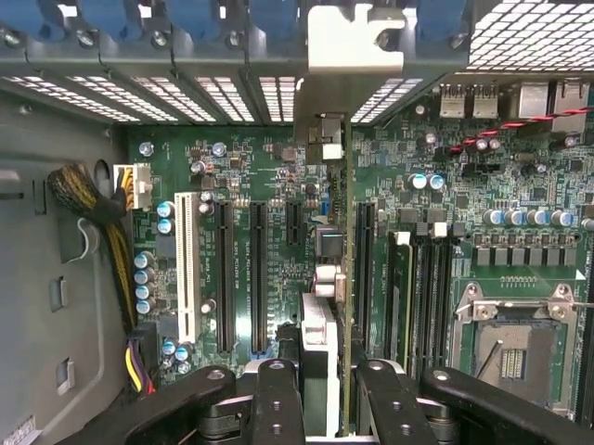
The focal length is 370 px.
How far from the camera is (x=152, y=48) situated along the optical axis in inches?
3.92

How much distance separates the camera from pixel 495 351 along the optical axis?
222mm

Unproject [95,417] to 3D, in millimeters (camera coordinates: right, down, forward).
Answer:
(-96, 91, 173)

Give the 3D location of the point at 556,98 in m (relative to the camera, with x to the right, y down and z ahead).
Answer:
(0.130, -0.064, 0.180)

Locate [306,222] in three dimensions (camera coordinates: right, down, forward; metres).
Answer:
(0.006, -0.003, 0.215)

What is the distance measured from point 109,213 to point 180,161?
0.209 feet

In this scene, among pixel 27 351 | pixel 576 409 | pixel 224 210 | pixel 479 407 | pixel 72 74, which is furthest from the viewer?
pixel 576 409

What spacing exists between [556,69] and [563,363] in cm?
17.5

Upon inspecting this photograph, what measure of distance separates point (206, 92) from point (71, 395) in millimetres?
151

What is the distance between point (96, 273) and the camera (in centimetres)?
18.9

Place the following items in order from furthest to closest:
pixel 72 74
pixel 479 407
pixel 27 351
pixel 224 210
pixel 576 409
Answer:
1. pixel 576 409
2. pixel 224 210
3. pixel 27 351
4. pixel 72 74
5. pixel 479 407

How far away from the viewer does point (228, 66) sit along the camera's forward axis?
0.104m

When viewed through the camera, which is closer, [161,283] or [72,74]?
[72,74]

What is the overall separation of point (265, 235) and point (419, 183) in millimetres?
93

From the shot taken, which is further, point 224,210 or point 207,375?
point 224,210

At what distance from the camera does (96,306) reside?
19.0 centimetres

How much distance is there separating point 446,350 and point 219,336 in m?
0.139

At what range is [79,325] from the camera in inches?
6.87

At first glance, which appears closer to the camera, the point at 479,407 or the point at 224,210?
the point at 479,407

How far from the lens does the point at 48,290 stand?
0.152 meters

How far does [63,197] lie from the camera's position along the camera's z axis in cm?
14.2

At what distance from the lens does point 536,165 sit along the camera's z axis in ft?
0.658

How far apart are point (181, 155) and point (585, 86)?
0.214 m
